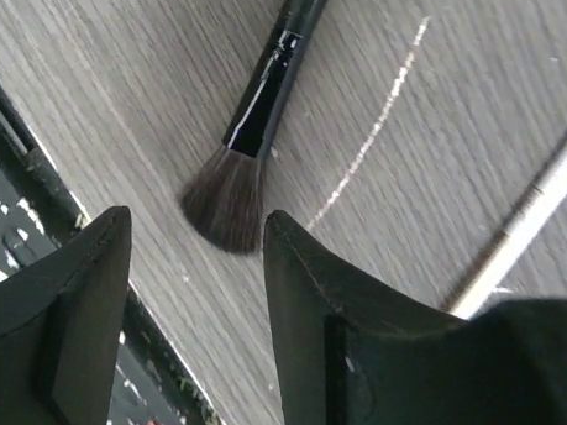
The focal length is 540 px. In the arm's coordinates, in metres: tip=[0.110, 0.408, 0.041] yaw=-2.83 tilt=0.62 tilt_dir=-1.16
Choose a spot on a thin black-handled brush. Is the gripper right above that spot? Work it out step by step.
Thin black-handled brush: pixel (224, 189)
Spot straight below the gripper: (200, 189)
Offset right in the picture: about 0.008 m
Offset up in the picture: about 0.001 m
Picture right, in the arm's axes = (cos(yaw), sin(yaw)) = (cos(-2.83), sin(-2.83)) = (-0.952, -0.307)
Picture up, in the arm's axes = (-sin(yaw), cos(yaw)) = (0.307, -0.952)
Move = offset right * picture right + offset up * picture up = 0.008 * (-0.952, -0.307) + 0.001 * (0.307, -0.952) = (-0.007, -0.003) m
Target = tip + move = (0.110, 0.408) + (-0.007, -0.003) = (0.103, 0.405) m
Length of the move = sqrt((-0.007)^2 + (-0.003)^2) = 0.008 m
Lined up (within 0.02 m)? 0.008 < 0.02, so yes
